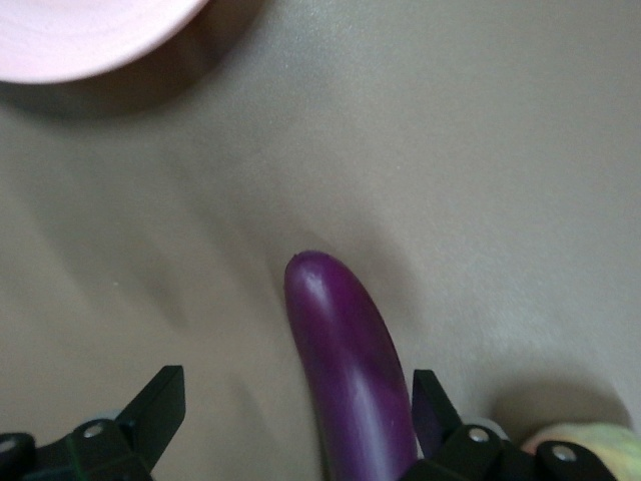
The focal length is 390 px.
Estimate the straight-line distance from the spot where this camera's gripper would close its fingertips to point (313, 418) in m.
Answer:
0.033

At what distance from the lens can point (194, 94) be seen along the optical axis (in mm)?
171

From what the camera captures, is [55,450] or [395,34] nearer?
[55,450]

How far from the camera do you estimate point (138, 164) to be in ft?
0.582

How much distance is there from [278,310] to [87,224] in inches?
3.94

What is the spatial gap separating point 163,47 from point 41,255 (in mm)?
116

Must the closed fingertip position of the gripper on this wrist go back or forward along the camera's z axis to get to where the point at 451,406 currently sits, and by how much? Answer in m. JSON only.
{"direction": "back", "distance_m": 0.043}

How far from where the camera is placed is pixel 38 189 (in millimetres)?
183

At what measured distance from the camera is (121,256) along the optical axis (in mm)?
185

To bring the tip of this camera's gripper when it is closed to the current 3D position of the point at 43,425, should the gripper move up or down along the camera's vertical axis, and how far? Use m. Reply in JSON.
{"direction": "down", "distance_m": 0.032}

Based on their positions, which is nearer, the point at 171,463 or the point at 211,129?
the point at 211,129

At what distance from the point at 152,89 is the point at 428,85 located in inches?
4.74

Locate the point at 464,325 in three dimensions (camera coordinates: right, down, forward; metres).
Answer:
(0.064, 0.037, 0.176)

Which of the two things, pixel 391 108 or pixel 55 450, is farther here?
pixel 391 108

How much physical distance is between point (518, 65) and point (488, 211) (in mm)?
61

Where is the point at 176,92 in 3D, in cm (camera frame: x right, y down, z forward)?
(-6.5, -6.7, 17.1)

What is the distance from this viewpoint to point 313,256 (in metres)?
0.163

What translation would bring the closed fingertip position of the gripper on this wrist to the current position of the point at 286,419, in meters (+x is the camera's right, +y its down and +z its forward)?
(-0.008, 0.023, 0.025)

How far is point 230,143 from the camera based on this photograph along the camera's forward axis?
173 millimetres

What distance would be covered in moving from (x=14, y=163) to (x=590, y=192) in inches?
10.29

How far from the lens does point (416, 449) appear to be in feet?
0.521

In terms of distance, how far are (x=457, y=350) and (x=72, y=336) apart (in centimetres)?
18.8

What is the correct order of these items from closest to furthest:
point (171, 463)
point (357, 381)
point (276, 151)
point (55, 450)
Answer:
point (55, 450) → point (357, 381) → point (276, 151) → point (171, 463)

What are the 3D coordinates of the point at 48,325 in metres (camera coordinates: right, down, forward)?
(-0.138, 0.040, 0.193)

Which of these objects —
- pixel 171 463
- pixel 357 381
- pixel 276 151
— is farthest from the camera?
pixel 171 463

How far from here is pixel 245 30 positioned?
0.542 feet

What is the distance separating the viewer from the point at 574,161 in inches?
6.42
